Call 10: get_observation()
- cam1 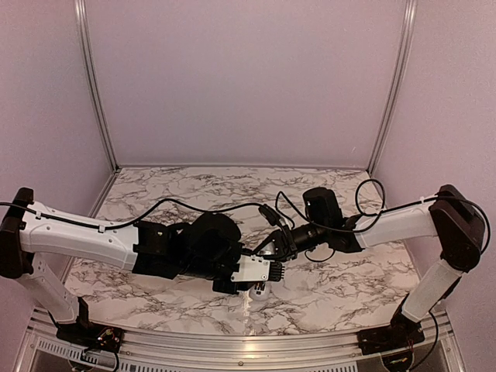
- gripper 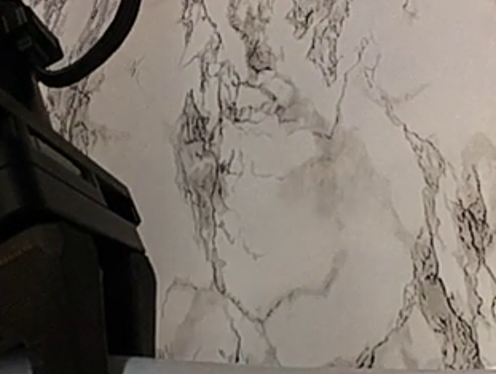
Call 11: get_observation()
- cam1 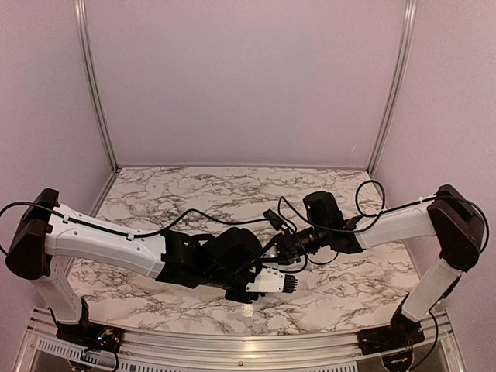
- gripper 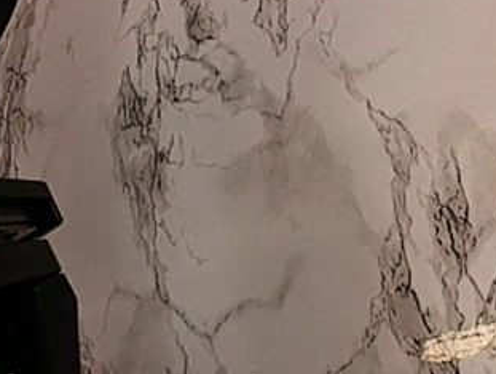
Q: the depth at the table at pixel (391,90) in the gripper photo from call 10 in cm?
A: Approximately 26.4 cm.
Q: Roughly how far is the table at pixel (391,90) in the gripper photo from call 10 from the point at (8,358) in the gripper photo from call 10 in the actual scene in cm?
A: Roughly 21.8 cm in a straight line.
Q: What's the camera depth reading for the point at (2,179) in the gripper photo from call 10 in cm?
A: 8.7 cm or so.
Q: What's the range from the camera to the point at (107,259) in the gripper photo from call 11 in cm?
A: I'd say 27.1 cm.
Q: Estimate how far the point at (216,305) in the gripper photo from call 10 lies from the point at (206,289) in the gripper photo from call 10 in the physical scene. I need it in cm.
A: roughly 1.2 cm
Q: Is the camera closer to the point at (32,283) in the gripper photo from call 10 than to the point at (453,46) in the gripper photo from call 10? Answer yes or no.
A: Yes
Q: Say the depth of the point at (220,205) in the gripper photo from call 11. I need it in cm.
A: About 23.9 cm.
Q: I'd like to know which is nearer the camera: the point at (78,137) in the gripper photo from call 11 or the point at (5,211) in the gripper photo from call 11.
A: Closer: the point at (5,211) in the gripper photo from call 11
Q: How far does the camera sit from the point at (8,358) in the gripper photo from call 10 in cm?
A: It's about 10.8 cm away.
